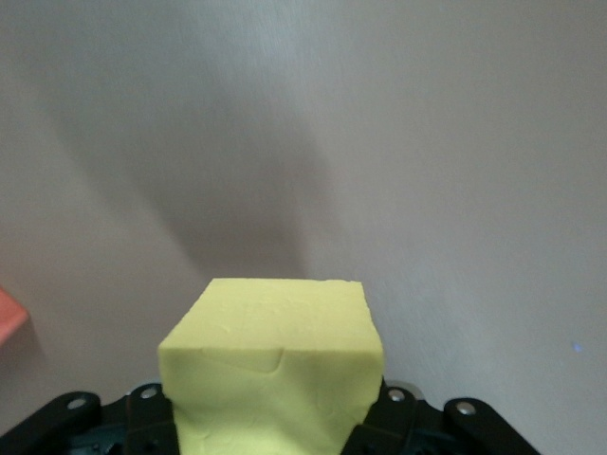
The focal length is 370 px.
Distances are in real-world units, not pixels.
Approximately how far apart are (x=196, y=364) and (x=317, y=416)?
0.125ft

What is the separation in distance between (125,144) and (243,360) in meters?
0.181

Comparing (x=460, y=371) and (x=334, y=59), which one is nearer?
(x=334, y=59)

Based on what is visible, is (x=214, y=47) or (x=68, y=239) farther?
(x=68, y=239)

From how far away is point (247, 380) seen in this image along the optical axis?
0.104m

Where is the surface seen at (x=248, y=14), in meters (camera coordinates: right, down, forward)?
(-0.033, -0.126, 0.212)

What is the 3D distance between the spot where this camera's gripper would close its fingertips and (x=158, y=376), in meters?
0.138

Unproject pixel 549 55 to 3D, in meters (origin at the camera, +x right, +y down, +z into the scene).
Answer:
(0.142, -0.103, 0.212)

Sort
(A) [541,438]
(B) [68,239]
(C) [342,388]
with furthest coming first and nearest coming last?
(A) [541,438] → (B) [68,239] → (C) [342,388]

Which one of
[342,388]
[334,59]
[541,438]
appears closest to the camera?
[342,388]

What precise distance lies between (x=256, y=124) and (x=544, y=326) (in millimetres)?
231

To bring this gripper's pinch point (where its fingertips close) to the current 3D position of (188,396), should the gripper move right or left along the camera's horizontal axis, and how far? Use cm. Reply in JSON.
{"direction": "left", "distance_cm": 2.4}

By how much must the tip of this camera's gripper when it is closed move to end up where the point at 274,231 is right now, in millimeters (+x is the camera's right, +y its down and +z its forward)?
(-10, -62, 72)

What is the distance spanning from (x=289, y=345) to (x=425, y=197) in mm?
158

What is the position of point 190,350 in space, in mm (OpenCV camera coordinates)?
(-33, 33, 103)

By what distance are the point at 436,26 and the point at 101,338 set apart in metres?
0.295

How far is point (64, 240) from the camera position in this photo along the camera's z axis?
0.789 ft

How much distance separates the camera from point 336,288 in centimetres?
14.7

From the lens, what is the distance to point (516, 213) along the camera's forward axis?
0.231 m

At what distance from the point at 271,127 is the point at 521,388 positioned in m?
0.245

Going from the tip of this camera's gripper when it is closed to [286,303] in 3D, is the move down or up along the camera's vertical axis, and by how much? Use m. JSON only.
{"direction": "up", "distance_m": 0.036}

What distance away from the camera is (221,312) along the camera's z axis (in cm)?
12.4

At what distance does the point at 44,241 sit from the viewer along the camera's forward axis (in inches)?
9.49

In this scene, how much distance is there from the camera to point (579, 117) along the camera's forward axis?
8.61 inches

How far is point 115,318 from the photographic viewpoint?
0.250m

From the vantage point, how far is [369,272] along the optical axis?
240 mm

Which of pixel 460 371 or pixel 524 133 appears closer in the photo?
pixel 524 133
